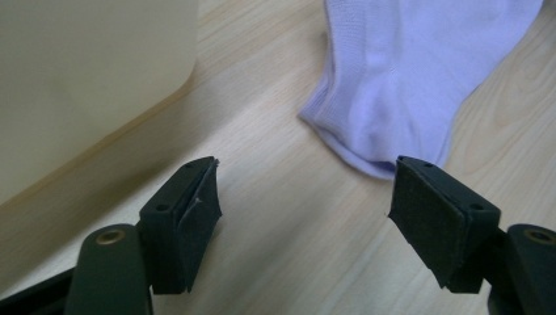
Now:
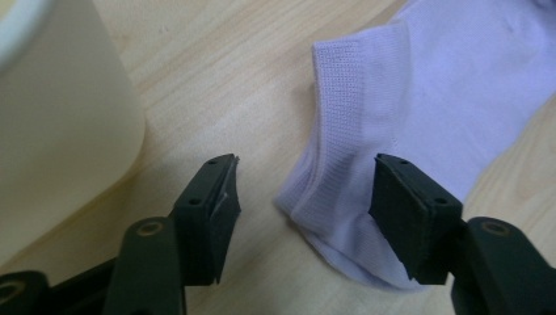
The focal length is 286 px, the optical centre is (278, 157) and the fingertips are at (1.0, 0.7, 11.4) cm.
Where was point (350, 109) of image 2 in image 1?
[356, 39]
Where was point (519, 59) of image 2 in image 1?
[488, 17]
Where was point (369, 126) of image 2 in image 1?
[371, 55]
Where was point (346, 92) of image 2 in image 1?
[352, 26]
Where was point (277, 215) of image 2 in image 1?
[301, 128]
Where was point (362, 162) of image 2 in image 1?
[368, 84]
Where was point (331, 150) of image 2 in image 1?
[343, 70]
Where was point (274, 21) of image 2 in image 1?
out of view
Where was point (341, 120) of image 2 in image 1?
[350, 47]
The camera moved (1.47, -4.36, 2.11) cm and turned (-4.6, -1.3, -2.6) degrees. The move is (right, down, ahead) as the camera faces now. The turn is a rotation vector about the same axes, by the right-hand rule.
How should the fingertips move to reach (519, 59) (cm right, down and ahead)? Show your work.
Match in image 1: (488, 17)
Lens distortion: small
With the camera's turn undone = (488, 17) rotated by (4.6, 1.3, 2.6) degrees = (515, -5)
Parallax in y = -5 - 59 = -64 px
Pixels from centre = -5 - 157 = -162 px
Depth = (focal length * move down - pixels from centre * move ahead) / parallax = (286 * (-4.36) - (-162) * 2.11) / (-64) = (-1246.96 - (-341.82)) / (-64) = -905.14 / (-64) = 14.1 cm
Right of the camera ≈ 12.1 cm
Down from the camera ≈ -4.9 cm
Offset = (right, down, depth) - fingertips = (12.1, -4.9, 14.1) - (1.0, 0.7, 11.4) = (11.1, -5.6, 2.7) cm
Would the fingertips close on that exact spot? no
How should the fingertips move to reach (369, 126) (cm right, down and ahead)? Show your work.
Match in image 1: (371, 55)
Lens distortion: small
With the camera's turn undone = (371, 55) rotated by (4.6, 1.3, 2.6) degrees = (387, 32)
Parallax in y = 32 - 126 = -94 px
Pixels from centre = 32 - 157 = -125 px
Depth = (focal length * move down - pixels from centre * move ahead) / parallax = (286 * (-4.36) - (-125) * 2.11) / (-94) = (-1246.96 - (-263.75)) / (-94) = -983.21 / (-94) = 10.5 cm
Right of the camera = (x - centre x) * depth / focal length = (369 - 278) * 10.5 / 286 = 3.3 cm
Down from the camera = (y - centre y) * depth / focal length = (126 - 157) * 10.5 / 286 = -1.1 cm
Offset = (right, down, depth) - fingertips = (3.3, -1.1, 10.5) - (1.0, 0.7, 11.4) = (2.3, -1.8, -0.9) cm
Would the fingertips close on that exact spot? no
